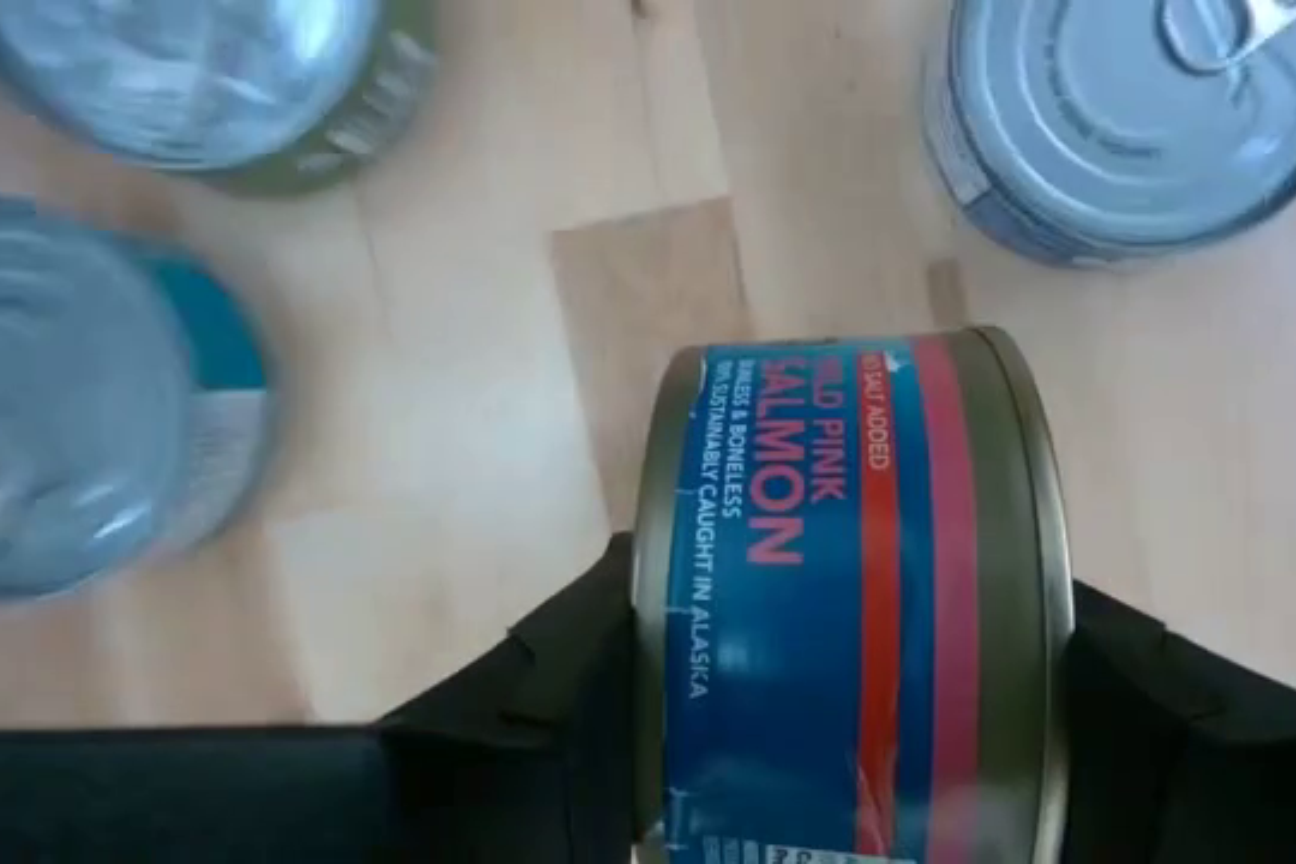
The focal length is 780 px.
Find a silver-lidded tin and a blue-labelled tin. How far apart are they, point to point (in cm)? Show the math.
Silver-lidded tin: at (1136, 118), depth ≈ 16.1 cm
Blue-labelled tin: at (116, 404), depth ≈ 16.5 cm
Gap across the image ≈ 22.5 cm
Depth gap = 16.5 - 16.1 = 0.4 cm
Distance = sqrt(gap across the image^2 + depth gap^2) = sqrt(22.5^2 + 0.4^2) = 22.5 cm
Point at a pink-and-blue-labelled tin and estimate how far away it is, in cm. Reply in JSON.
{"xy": [858, 613], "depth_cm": 7.5}
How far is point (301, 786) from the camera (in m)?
0.036
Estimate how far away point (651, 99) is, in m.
0.189
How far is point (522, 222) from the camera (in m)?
0.192
